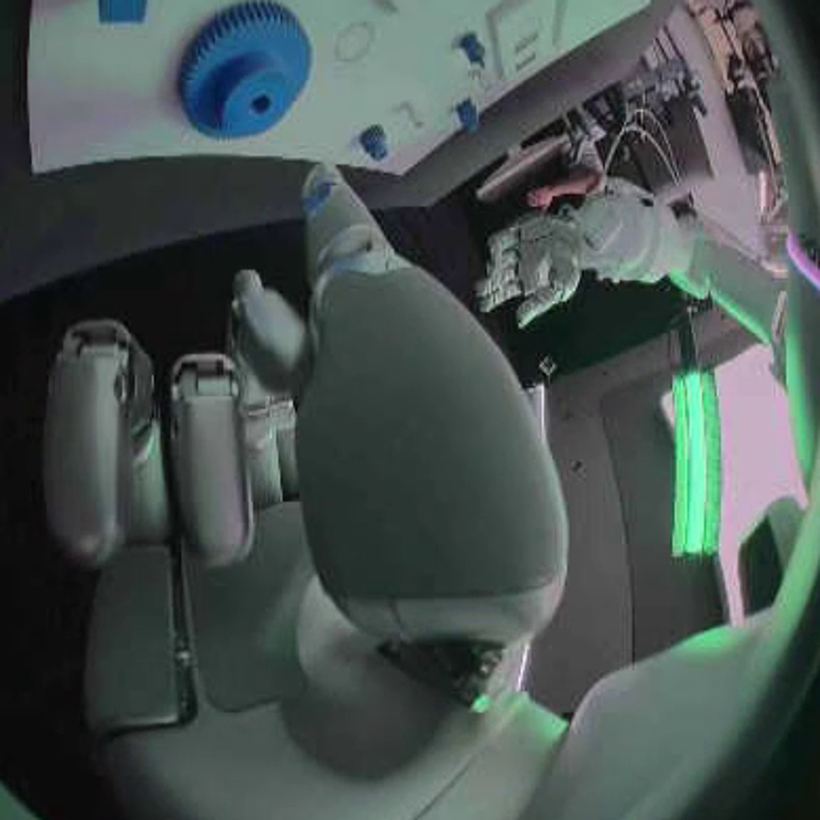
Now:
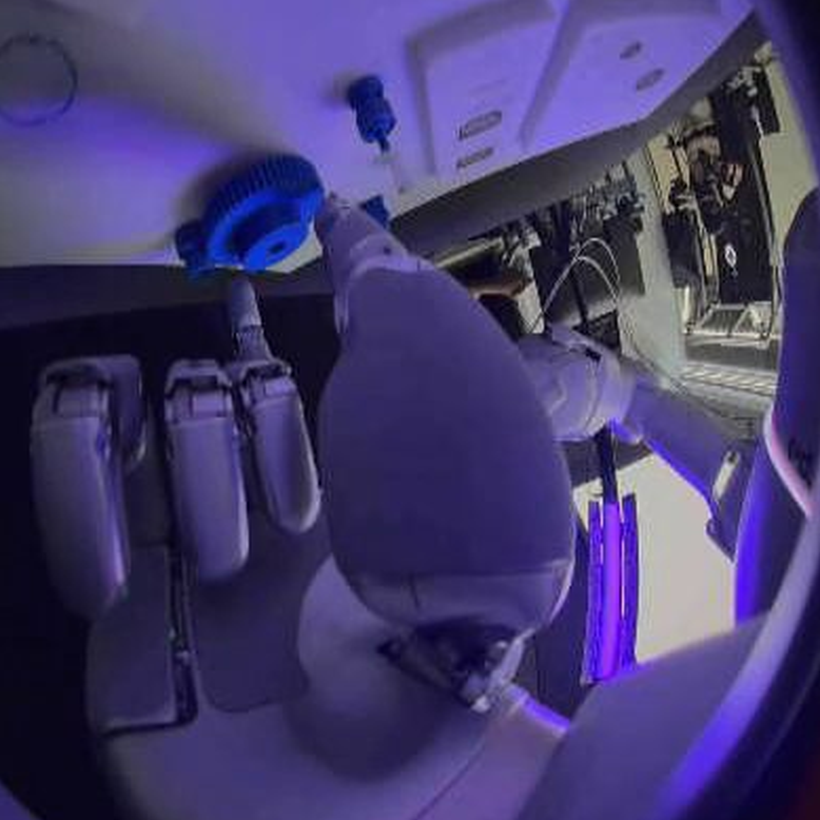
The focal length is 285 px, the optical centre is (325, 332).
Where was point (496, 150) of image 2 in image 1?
[538, 54]
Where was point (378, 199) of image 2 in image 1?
[468, 101]
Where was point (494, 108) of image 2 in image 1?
[533, 31]
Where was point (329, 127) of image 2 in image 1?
[450, 59]
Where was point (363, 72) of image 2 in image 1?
[468, 31]
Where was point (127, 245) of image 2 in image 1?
[332, 142]
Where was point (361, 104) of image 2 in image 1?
[468, 47]
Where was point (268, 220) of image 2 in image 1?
moved
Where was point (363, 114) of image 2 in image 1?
[470, 51]
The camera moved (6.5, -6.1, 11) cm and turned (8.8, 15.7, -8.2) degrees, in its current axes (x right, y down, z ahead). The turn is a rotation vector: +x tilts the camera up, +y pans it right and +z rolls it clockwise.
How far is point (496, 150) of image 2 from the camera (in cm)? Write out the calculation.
Same point in image 1: (538, 54)
Lens distortion: too large to triangulate
Depth ≈ 15.9 cm
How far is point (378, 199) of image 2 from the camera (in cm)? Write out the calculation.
Same point in image 1: (468, 101)
Lens distortion: too large to triangulate
Depth ≈ 19.9 cm
